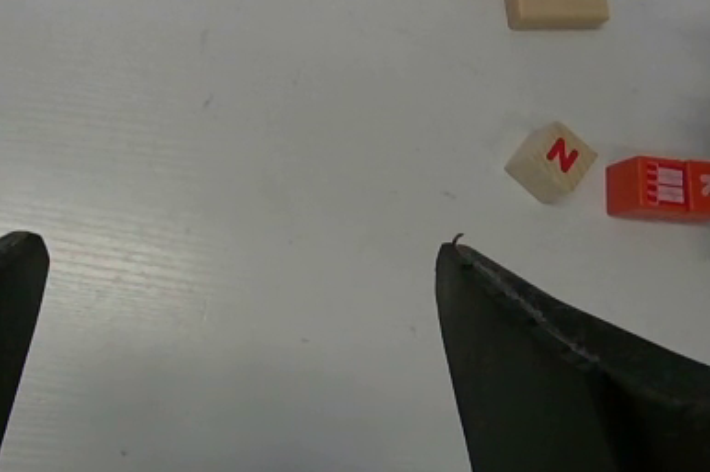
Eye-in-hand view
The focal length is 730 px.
In order to be centred horizontally, the tan rectangular block at column 541, row 0 would have to be shifted to the left.
The answer for where the tan cube at column 552, row 158 is vertically in the image relative to the tan rectangular block at column 541, row 0 is down.
